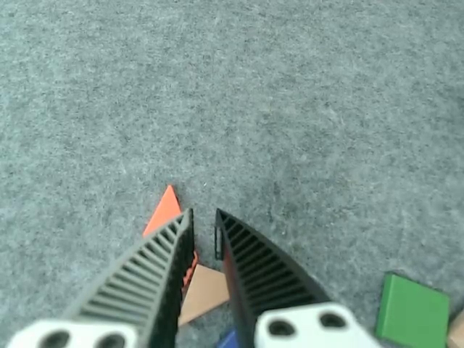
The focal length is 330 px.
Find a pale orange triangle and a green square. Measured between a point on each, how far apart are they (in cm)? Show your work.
Pale orange triangle: at (206, 293), depth ≈ 17.5 cm
Green square: at (413, 315), depth ≈ 18.2 cm
Difference in the image plane ≈ 11.5 cm
Depth difference = 18.2 - 17.5 = 0.7 cm
Straight-line distance = √(difference in the image plane² + depth difference²) = √(11.5² + 0.7²) = 11.5 cm
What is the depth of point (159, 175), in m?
0.209
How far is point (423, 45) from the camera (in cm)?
27.5
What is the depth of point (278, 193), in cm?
21.1
